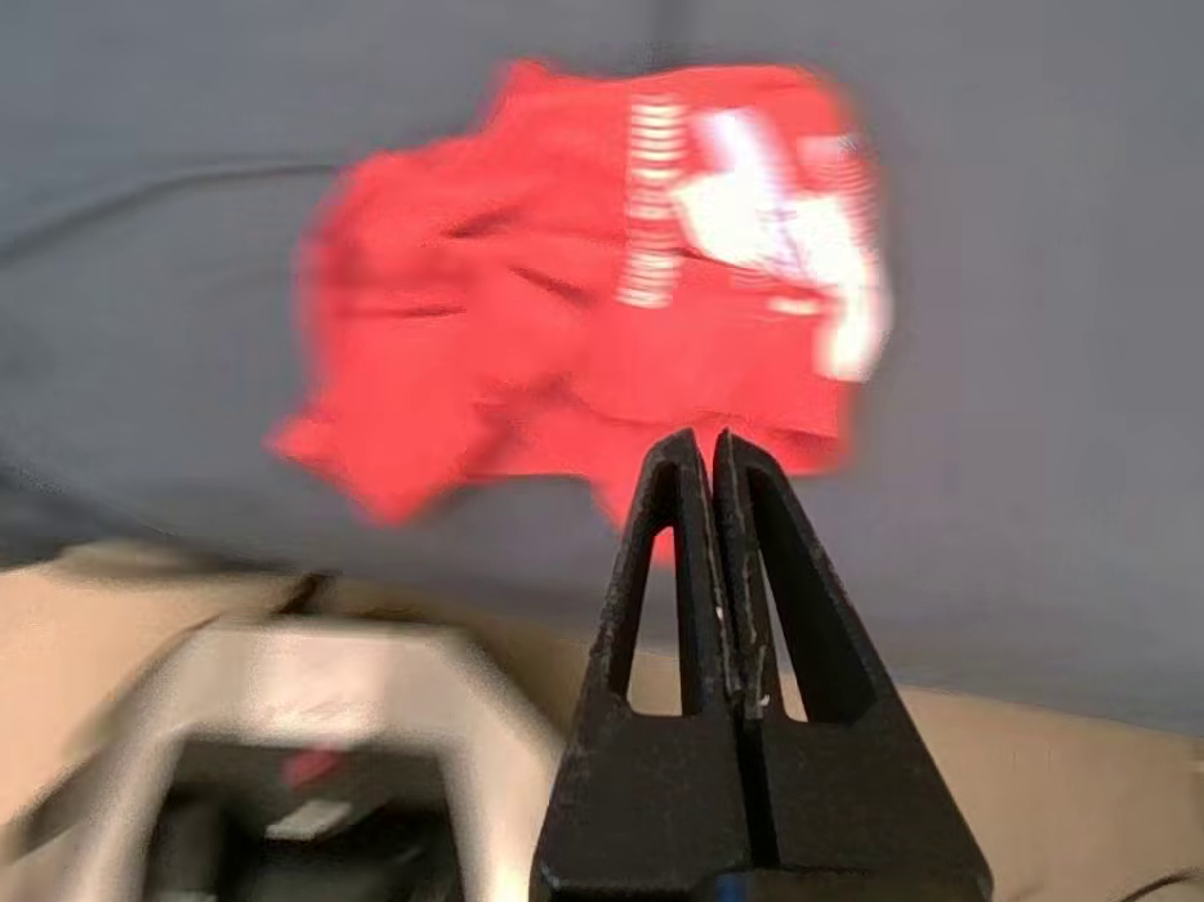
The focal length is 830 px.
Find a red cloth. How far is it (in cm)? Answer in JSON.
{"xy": [543, 324], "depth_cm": 39.4}
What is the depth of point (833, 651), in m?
0.10
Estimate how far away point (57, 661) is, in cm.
99.4
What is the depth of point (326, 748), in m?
0.77
